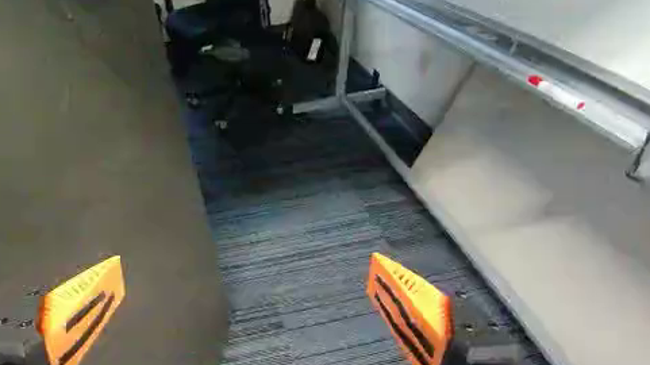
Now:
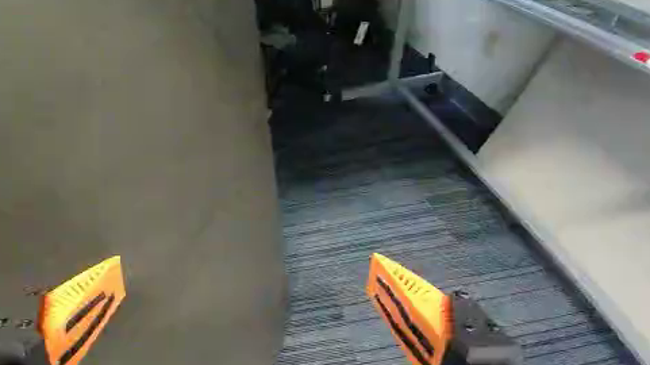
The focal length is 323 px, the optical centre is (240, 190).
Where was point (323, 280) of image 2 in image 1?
[267, 289]
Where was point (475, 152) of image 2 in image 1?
[409, 165]
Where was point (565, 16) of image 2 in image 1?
[473, 41]
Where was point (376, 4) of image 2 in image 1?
[327, 23]
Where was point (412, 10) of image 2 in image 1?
[359, 29]
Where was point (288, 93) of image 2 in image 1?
[243, 105]
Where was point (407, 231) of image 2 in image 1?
[347, 240]
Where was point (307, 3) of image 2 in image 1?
[256, 20]
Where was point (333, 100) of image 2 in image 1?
[285, 113]
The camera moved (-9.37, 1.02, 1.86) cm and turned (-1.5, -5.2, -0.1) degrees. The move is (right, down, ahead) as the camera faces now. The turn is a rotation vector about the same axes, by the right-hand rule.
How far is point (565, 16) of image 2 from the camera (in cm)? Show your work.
In image 1: (473, 41)
Lens distortion: too large to triangulate
Depth by eye: about 71.7 cm
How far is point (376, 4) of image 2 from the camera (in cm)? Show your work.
In image 1: (327, 23)
Lens distortion: small
Without the rotation = (327, 23) rotated by (1.5, 5.2, 0.1) degrees = (361, 7)
Shift in x = 361 - 376 = -15 px
Pixels from centre = 361 - 240 = 121 px
Depth = (focal length * move right - pixels from centre * move ahead) / shift = (323 * (-9.37) - 121 * 1.86) / (-15) = (-3026.51 - 225.06) / (-15) = -3251.57 / (-15) = 216.8 cm
